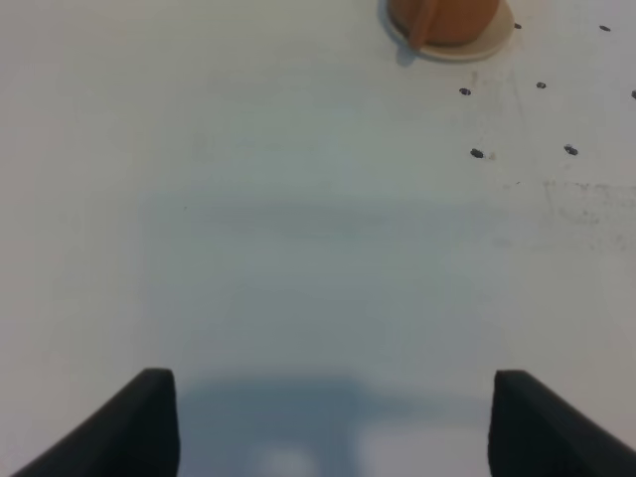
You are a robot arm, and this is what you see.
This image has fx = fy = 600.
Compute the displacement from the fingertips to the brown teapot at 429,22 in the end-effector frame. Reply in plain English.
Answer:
Your fingertips get to the brown teapot at 429,22 if you move the hand 7.9 centimeters to the right, 4.9 centimeters up and 38.3 centimeters forward.
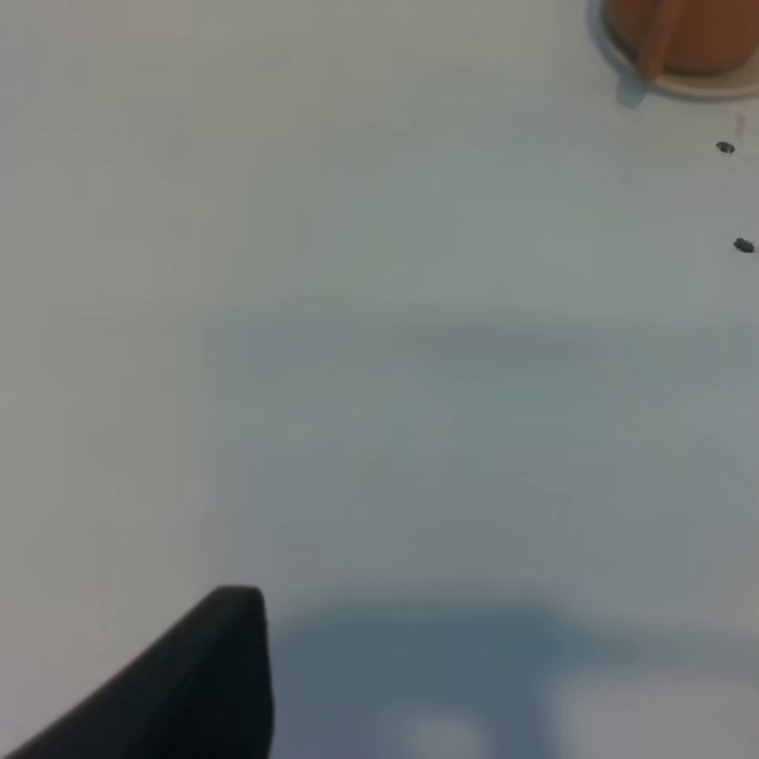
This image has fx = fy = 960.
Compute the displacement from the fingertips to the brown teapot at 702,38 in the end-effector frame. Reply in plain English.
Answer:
Your fingertips get to the brown teapot at 702,38 if you move the hand 9.4 centimeters to the right, 4.7 centimeters up and 38.5 centimeters forward.
